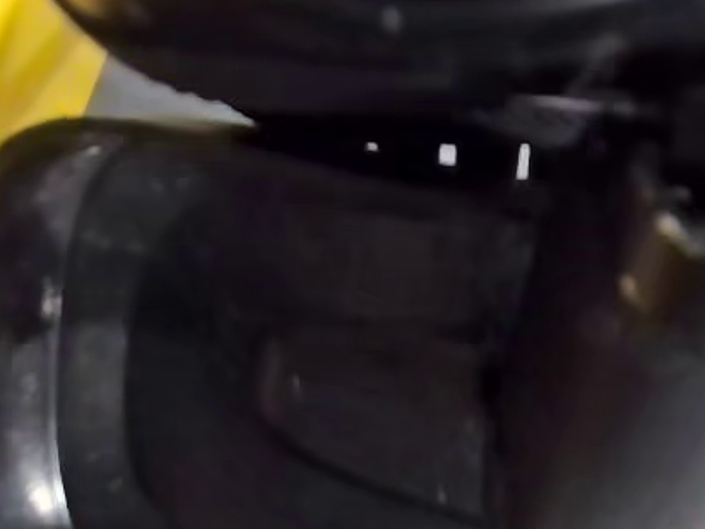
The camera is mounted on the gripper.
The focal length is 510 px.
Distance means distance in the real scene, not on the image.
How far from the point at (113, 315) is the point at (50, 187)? 30 mm
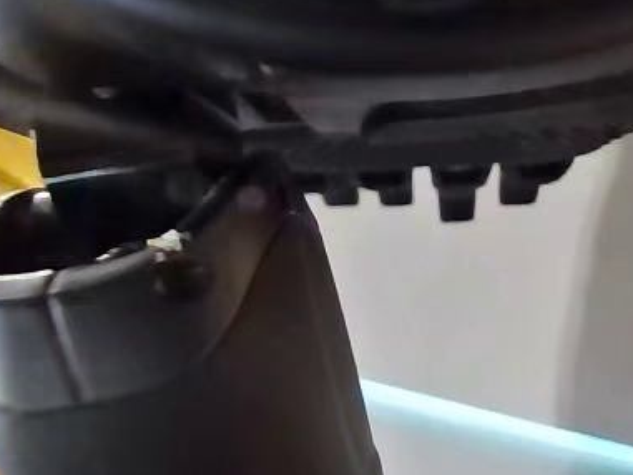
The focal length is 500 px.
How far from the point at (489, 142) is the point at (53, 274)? 61 mm
